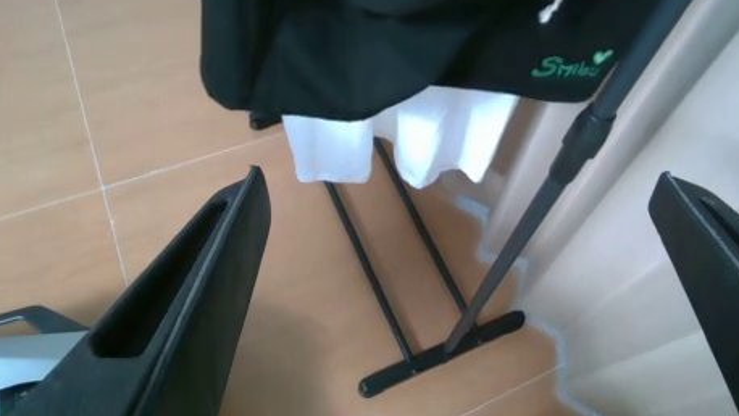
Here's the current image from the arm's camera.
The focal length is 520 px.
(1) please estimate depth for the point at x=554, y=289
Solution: 41.5 inches
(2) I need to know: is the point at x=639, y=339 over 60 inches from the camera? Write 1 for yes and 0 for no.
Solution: 0
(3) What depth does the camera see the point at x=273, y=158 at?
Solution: 52.0 inches
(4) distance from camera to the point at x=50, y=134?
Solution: 51.8 inches
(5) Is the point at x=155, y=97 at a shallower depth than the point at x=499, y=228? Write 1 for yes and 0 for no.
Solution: 0
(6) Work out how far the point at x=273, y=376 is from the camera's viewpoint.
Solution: 42.5 inches
